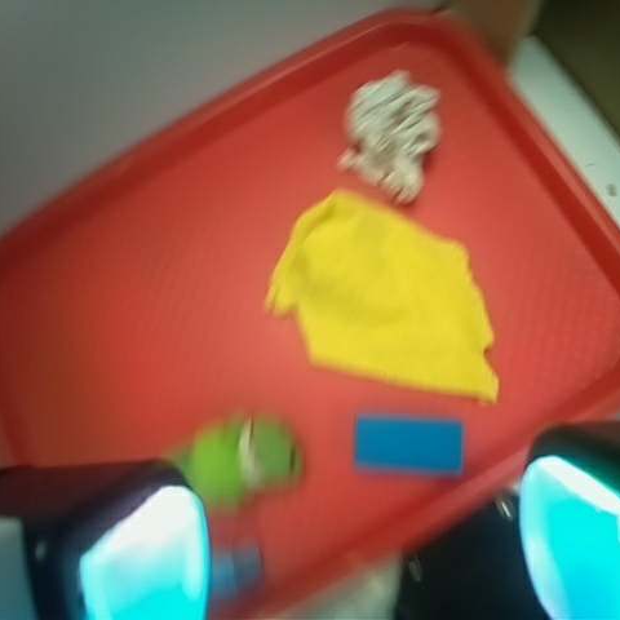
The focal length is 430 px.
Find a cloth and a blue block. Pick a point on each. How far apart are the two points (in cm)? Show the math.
Cloth: pixel (382, 299), depth ≈ 28.1 cm
Blue block: pixel (410, 443), depth ≈ 26.4 cm
Difference in the image plane ≈ 9.2 cm
Depth difference = 28.1 - 26.4 = 1.7 cm
Total distance = √(difference in the image plane² + depth difference²) = √(9.2² + 1.7²) = 9.4 cm
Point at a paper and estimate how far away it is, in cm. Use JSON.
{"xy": [389, 128], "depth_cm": 28.7}
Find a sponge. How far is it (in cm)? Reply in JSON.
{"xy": [237, 568], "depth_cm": 26.0}
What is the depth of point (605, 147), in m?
0.289
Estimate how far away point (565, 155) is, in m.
0.279
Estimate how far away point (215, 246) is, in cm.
30.1
